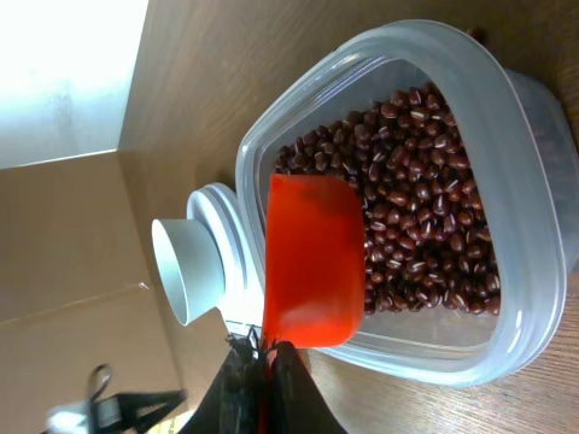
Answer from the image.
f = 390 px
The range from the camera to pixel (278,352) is 0.084m.
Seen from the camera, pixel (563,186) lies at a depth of 0.130m.
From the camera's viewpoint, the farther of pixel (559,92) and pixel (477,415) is pixel (477,415).
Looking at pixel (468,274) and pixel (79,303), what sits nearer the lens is pixel (468,274).
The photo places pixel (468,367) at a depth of 0.118m.
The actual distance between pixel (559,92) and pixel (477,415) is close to 0.169m.
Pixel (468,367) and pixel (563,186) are 0.066m apart.
